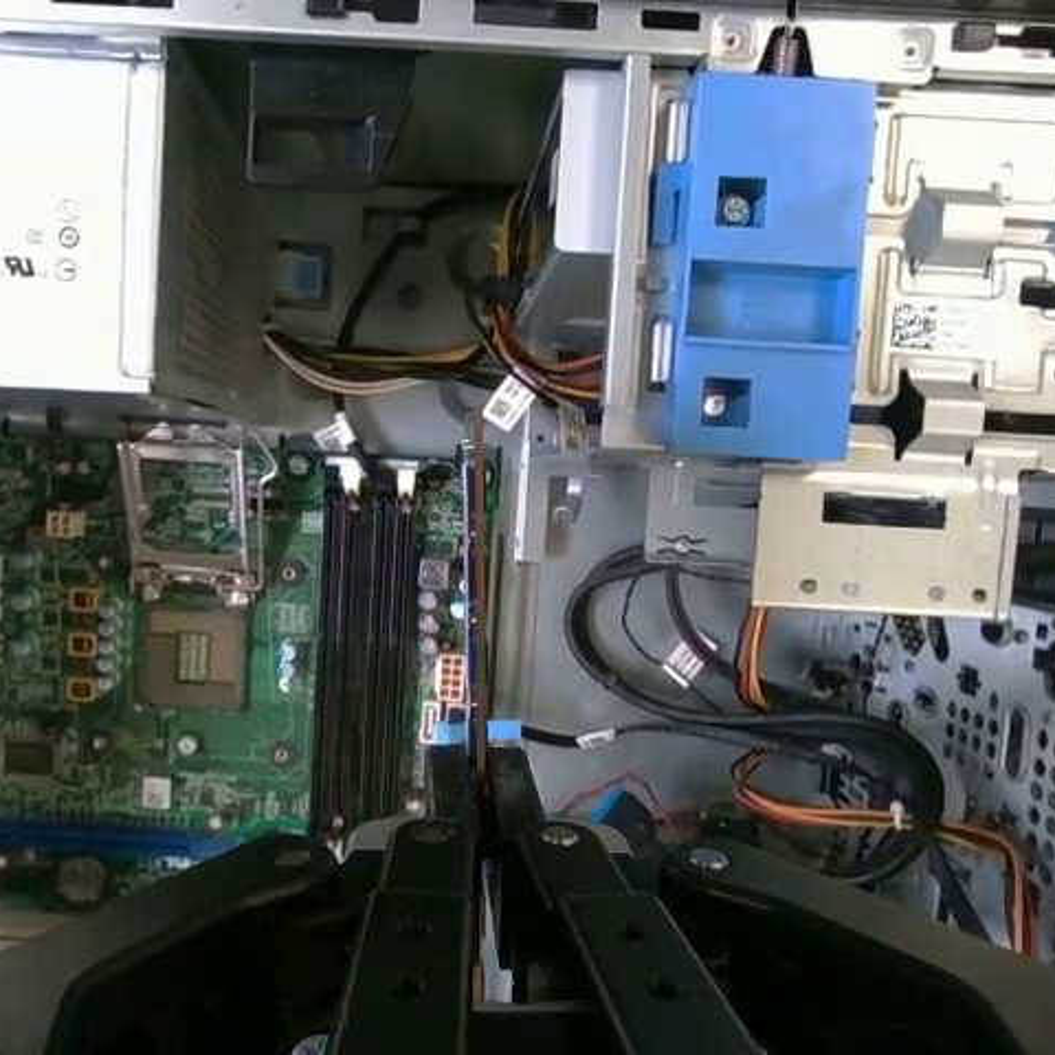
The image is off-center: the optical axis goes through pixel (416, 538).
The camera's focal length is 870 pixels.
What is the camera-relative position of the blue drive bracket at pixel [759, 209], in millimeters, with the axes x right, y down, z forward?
75, -72, 190

